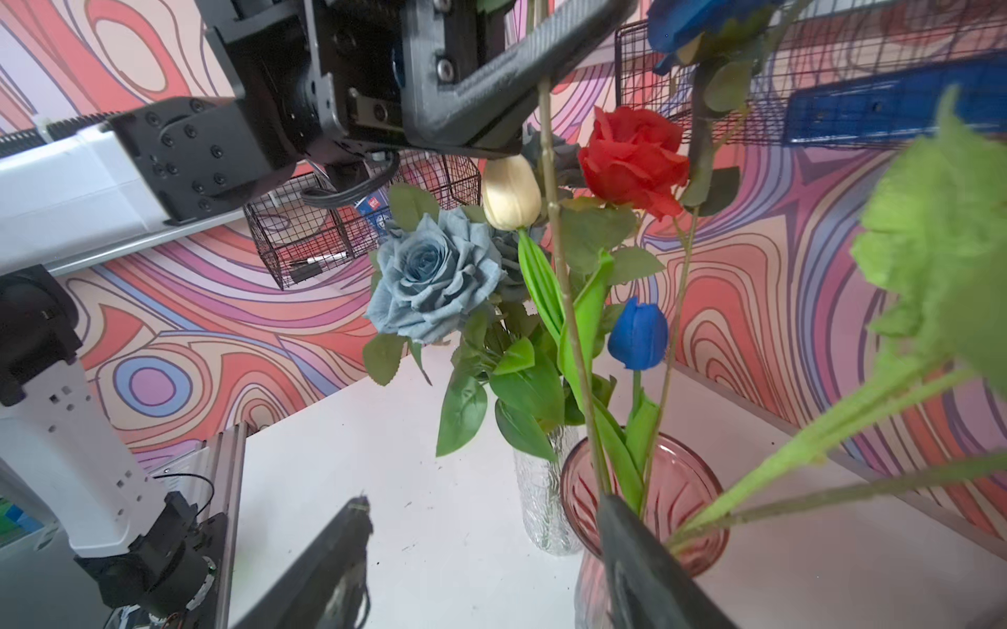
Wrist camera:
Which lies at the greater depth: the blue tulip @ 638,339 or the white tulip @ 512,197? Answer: That's the blue tulip.
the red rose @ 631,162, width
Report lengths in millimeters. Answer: Something like 65 mm.
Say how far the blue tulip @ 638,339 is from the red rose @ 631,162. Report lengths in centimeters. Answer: It comes to 10.5 cm.
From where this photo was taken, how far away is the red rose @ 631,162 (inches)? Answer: Close to 8.7 in.
